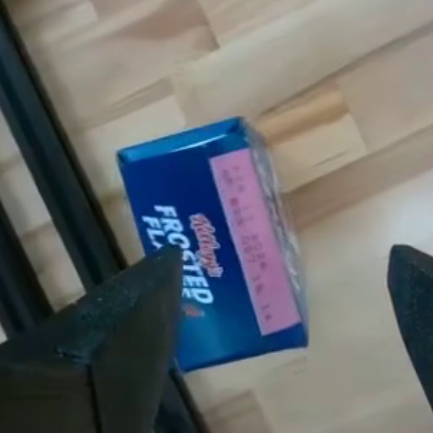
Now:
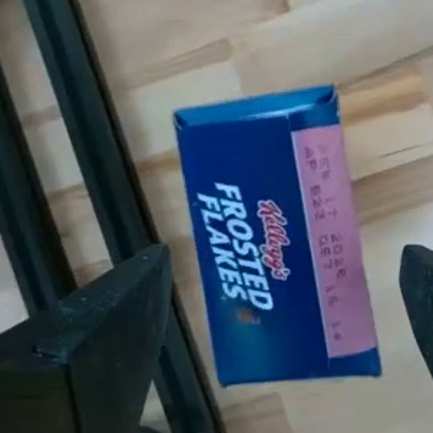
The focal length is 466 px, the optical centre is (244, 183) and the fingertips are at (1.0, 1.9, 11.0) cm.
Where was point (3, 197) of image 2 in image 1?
out of view
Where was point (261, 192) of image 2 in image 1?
[192, 209]
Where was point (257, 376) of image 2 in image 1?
[207, 360]
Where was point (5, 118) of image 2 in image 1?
out of view
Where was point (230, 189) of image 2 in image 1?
[167, 210]
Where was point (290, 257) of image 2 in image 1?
[221, 257]
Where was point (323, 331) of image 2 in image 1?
[255, 314]
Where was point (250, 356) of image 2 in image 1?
[199, 344]
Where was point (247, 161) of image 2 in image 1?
[178, 185]
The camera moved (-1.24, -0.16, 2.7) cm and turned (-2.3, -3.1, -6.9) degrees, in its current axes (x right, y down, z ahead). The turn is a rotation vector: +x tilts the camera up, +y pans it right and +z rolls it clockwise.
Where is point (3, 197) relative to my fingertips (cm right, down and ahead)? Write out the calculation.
In image 1: out of view, so can't triangulate
Estimated depth ≈ 23.5 cm
Right of the camera = (x - centre x) × depth / focal length = (3 - 244) × 23.5 / 466 = -12.2 cm
Down from the camera = (y - centre y) × depth / focal length = (197 - 183) × 23.5 / 466 = 0.7 cm
From the fingertips = (right, down, depth) - fingertips = (-12.2, 0.7, 23.5) - (1.0, 1.9, 11.0) = (-13.2, -1.2, 12.5) cm
Would closing now pinch that exact spot? no
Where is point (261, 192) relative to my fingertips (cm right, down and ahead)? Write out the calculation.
In image 1: (192, 209)
Lens distortion: small
Corrected for the turn = (192, 209) rotated by (2.3, 3.1, 6.9) degrees = (216, 185)
Disparity in x = 216 - 261 = -45 px
Pixels from centre = 216 - 244 = -28 px
Depth = (focal length × move right - pixels from centre × move ahead) / disparity = (466 × (-1.24) - (-28) × 2.7) / (-45) = (-577.84 - (-75.6)) / (-45) = -502.24 / (-45) = 11.2 cm
Right of the camera = (x - centre x) × depth / focal length = (261 - 244) × 11.2 / 466 = 0.4 cm
Down from the camera = (y - centre y) × depth / focal length = (192 - 183) × 11.2 / 466 = 0.2 cm
From the fingertips = (right, down, depth) - fingertips = (0.4, 0.2, 11.2) - (1.0, 1.9, 11.0) = (-0.6, -1.7, 0.2) cm
Would closing now pinch that exact spot? maybe
